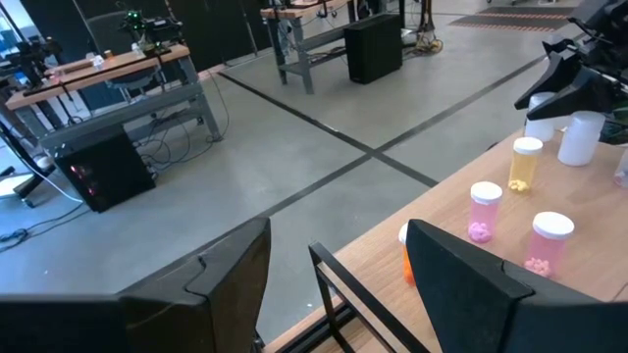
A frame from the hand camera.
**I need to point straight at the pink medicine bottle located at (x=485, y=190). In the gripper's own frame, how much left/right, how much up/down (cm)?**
14.9 cm right, then 5.7 cm down.

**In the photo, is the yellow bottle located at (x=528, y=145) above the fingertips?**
Yes.

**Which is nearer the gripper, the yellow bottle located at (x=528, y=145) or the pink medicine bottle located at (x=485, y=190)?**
The pink medicine bottle.

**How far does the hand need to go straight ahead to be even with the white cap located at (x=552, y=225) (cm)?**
Approx. 12.9 cm.

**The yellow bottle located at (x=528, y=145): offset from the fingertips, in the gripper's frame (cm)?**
22.2 cm right, then 2.8 cm down, then 24.2 cm forward.

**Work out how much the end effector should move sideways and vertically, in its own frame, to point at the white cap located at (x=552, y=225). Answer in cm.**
18.0 cm right, then 6.6 cm down.

